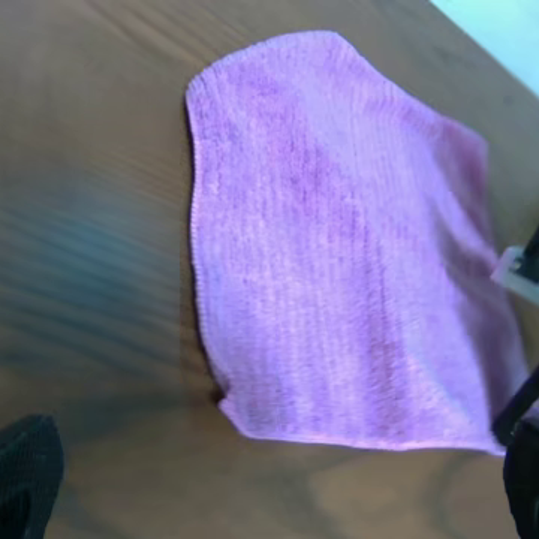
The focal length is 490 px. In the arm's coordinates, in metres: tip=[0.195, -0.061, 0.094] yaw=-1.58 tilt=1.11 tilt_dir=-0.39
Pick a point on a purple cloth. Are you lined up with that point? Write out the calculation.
Purple cloth: pixel (360, 327)
Where the gripper would land if lowered straight down: (89, 486)
Offset right in the image ≈ 0.136 m
Offset up in the image ≈ 0.095 m
Image right, in the arm's axes = (cos(yaw), sin(yaw)) = (cos(-1.58), sin(-1.58)) = (-0.009, -1.000)
Image up, in the arm's axes = (-sin(yaw), cos(yaw)) = (1.000, -0.009)
Move = offset right × image right + offset up × image up = 0.136 × (-0.009, -1.000) + 0.095 × (1.000, -0.009) = (0.094, -0.137) m
New position = tip + move = (0.195, -0.061) + (0.094, -0.137) = (0.289, -0.198) m
Distance to move = √(0.094² + (-0.137)²) = 0.166 m
Lined up (within 0.02 m)? 0.166 ≥ 0.02, so no
